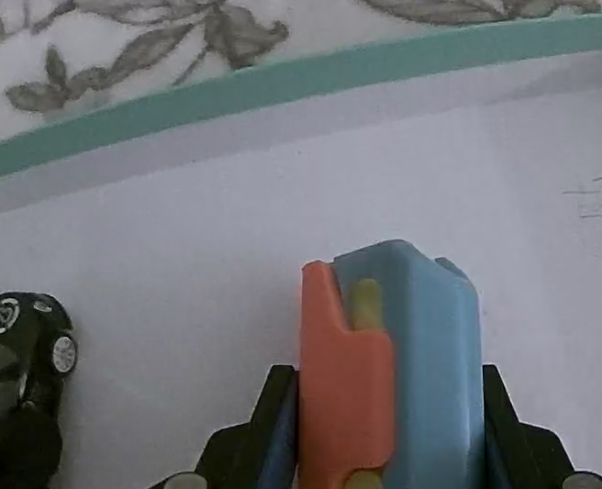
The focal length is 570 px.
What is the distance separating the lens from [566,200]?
141mm

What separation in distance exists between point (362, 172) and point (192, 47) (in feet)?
0.285

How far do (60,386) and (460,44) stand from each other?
143 mm

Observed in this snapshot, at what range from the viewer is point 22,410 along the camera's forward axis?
12.8cm

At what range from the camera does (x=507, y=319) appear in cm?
13.2

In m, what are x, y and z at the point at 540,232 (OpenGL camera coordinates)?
(0.062, 0.003, -0.139)

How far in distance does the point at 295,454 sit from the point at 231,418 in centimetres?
3.5

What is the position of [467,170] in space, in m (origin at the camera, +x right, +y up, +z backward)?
(0.046, 0.021, -0.150)

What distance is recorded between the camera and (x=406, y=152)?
6.14 inches

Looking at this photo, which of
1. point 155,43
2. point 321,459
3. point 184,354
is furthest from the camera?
point 155,43

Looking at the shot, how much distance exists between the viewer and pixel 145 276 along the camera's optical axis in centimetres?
15.7

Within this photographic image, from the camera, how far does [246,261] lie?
153 millimetres

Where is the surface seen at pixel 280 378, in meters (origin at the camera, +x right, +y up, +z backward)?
(-0.004, -0.027, -0.112)

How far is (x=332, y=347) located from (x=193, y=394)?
52 mm

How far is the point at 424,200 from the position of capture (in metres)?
0.149

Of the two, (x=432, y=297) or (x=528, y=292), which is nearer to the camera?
(x=432, y=297)

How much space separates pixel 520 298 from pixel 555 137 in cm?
5.0

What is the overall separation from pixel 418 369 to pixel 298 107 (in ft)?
0.286

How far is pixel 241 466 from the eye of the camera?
0.288ft

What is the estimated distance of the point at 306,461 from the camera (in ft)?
0.335

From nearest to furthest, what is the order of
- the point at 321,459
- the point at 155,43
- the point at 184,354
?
the point at 321,459, the point at 184,354, the point at 155,43

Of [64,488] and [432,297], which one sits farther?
[64,488]
